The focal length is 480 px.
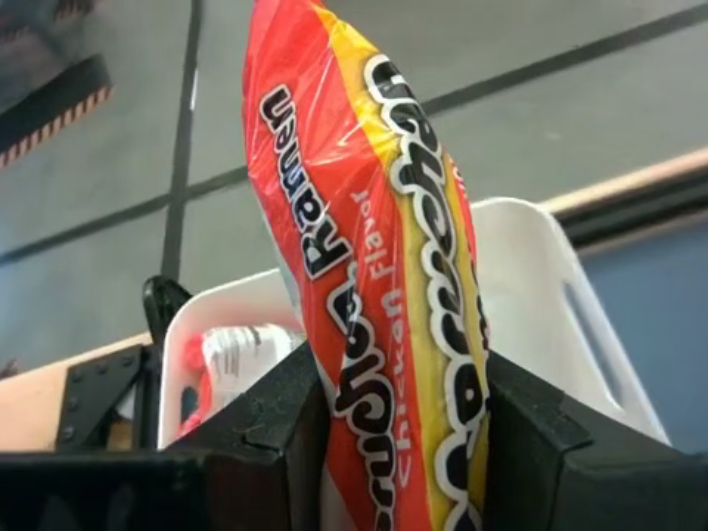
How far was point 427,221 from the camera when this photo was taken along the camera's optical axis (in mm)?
75

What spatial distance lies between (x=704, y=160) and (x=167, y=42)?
8.694 feet

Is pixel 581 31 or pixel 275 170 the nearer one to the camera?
pixel 275 170

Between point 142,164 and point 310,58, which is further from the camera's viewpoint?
point 142,164

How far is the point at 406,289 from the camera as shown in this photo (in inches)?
2.83

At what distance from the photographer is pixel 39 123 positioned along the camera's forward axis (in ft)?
7.896

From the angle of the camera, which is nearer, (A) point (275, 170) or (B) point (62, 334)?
(A) point (275, 170)

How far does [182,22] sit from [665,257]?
274.0 cm

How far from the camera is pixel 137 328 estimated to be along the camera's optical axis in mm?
1471

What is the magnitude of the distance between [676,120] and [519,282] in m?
1.414

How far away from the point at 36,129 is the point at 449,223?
290.5cm

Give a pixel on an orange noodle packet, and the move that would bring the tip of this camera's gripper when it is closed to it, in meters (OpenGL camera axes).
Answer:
[378, 295], offset (-0.005, 0.015, 0.034)

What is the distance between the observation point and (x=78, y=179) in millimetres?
2018

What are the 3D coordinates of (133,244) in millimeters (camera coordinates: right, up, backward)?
(-785, 76, -1684)

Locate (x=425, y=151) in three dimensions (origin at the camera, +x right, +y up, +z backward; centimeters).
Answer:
(1.2, 2.0, -8.2)

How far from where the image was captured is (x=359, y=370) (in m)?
0.077

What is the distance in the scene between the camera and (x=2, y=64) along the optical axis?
9.367 feet

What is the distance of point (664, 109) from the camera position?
1337 millimetres
